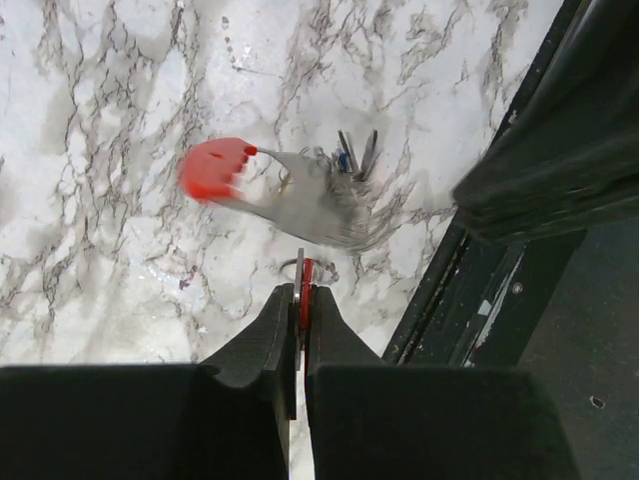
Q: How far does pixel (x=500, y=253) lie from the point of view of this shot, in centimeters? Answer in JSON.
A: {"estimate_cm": 41.8}
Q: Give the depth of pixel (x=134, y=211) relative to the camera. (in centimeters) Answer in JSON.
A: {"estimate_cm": 33.3}
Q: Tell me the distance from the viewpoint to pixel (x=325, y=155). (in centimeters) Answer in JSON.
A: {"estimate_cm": 36.2}
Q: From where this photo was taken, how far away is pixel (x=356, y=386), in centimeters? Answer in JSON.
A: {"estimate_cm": 3.3}
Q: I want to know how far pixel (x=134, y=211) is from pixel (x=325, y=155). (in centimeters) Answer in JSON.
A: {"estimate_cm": 17.5}
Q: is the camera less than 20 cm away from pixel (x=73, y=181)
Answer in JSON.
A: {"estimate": false}
